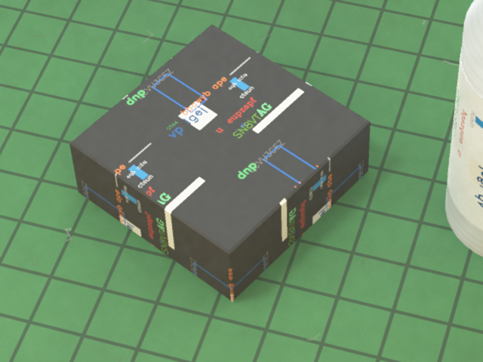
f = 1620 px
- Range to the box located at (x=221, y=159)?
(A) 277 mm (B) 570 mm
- B
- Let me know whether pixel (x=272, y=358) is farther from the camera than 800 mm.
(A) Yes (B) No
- B
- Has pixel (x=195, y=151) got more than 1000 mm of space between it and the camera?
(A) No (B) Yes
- A
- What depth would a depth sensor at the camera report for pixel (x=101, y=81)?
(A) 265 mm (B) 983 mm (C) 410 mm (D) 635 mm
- D
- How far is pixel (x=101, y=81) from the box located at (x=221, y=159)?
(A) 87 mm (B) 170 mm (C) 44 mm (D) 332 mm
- A
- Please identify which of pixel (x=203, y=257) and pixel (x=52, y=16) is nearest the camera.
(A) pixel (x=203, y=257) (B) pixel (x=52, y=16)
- A
